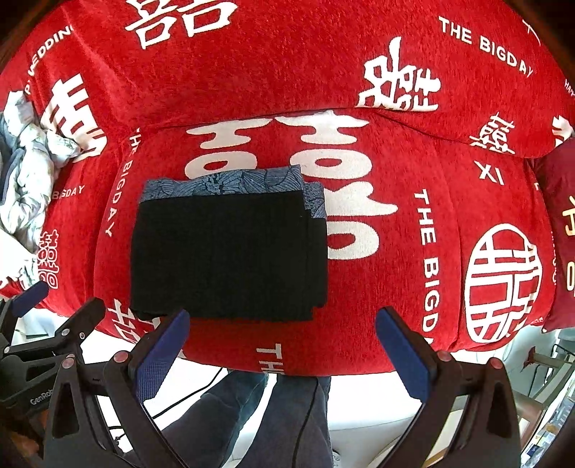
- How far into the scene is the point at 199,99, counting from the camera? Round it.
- 34 cm, roughly.
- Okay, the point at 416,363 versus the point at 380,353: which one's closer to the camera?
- The point at 416,363, by the look of it.
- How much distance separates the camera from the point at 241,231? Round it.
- Approximately 26 cm.
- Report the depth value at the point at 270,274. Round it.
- The point at 270,274 sits about 25 cm away.
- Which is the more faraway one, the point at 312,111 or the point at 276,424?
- Probably the point at 312,111.
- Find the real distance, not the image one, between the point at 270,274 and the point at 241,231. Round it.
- Roughly 6 cm in a straight line.
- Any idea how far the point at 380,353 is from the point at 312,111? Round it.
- Straight line: 45 cm.
